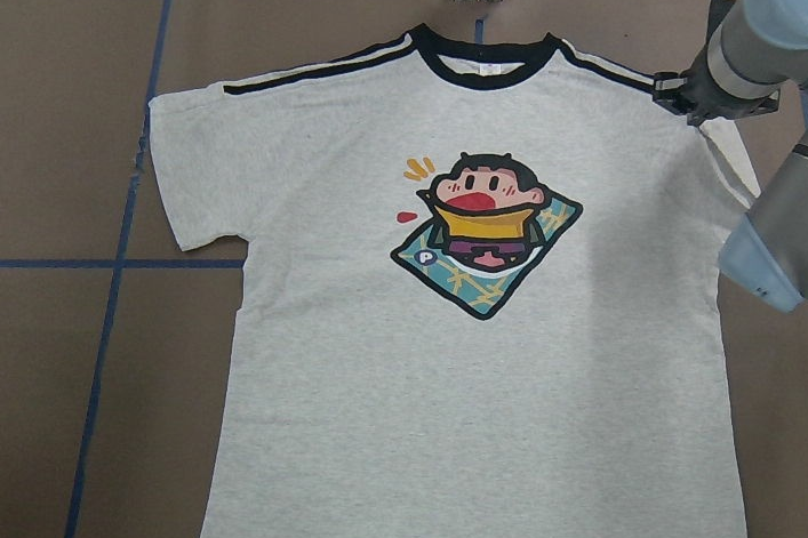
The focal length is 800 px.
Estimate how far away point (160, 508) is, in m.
0.796
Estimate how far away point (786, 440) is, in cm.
83.1
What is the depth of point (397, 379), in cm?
85.1
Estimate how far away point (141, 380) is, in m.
0.848
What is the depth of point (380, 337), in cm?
86.5
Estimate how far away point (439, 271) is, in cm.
88.8
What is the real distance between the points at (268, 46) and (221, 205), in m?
0.233
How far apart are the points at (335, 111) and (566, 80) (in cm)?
28.5
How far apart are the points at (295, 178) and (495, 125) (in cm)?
24.7
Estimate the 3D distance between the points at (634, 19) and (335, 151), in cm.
42.2
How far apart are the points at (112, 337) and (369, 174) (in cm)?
33.6
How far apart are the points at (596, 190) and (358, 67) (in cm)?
33.4
